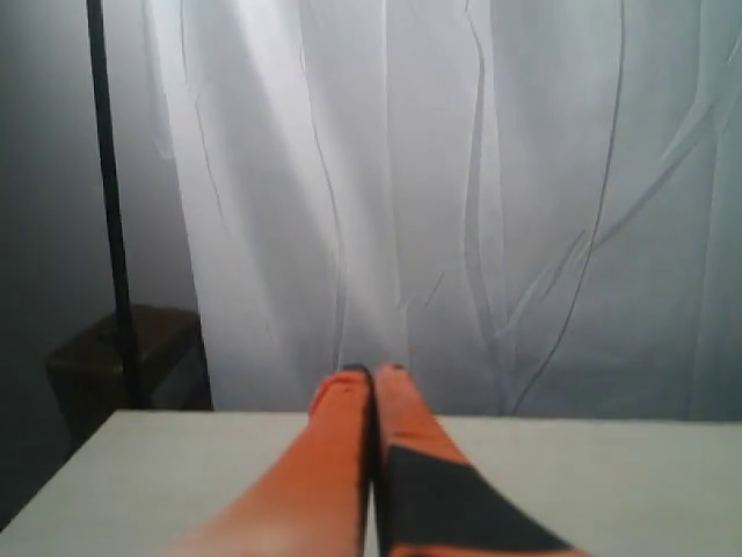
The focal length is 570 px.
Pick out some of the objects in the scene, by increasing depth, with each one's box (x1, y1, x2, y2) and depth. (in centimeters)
white curtain: [147, 0, 742, 419], 77.9 cm
black metal pole: [87, 0, 145, 408], 87.8 cm
brown wooden box: [46, 304, 205, 447], 91.3 cm

